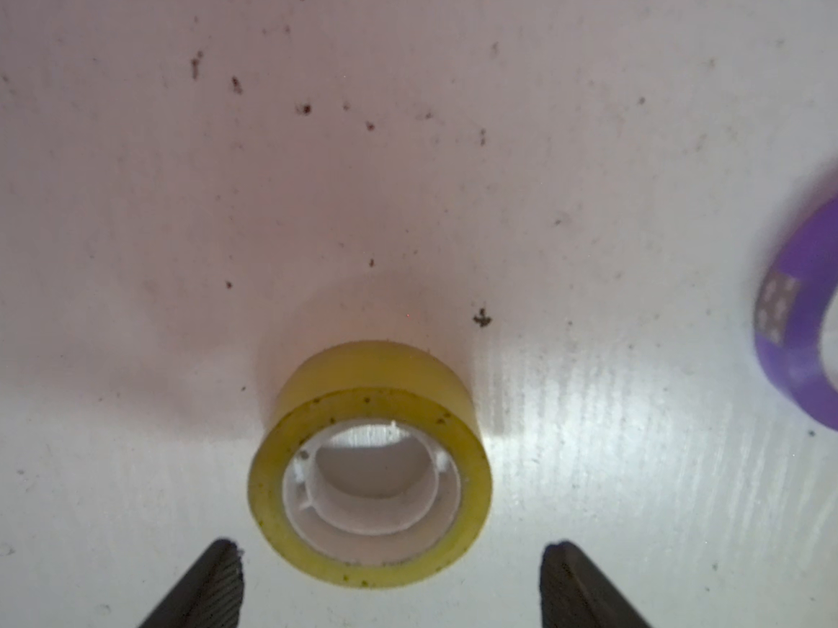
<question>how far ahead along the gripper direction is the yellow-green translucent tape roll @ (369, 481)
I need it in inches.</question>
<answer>Approx. 1 inch</answer>
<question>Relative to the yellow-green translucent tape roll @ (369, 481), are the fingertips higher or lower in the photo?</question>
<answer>Lower</answer>
